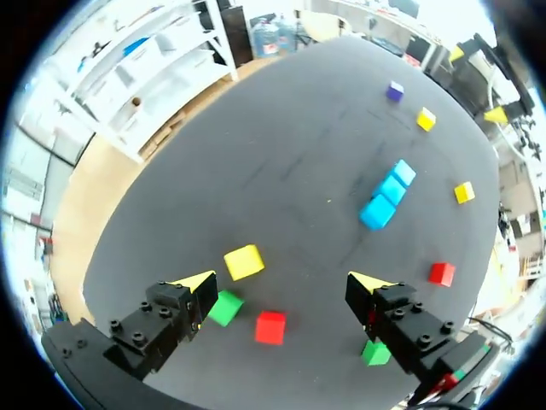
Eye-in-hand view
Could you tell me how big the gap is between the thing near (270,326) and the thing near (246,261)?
4.7cm.
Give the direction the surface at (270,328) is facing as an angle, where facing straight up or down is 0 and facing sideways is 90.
4 deg.
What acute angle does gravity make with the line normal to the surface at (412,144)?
0 deg.
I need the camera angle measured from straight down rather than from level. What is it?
16 deg.
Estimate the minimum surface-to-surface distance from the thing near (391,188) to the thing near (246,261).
15.7cm.
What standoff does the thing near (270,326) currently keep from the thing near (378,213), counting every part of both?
14.8cm.
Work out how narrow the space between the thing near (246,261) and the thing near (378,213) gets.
13.1cm.
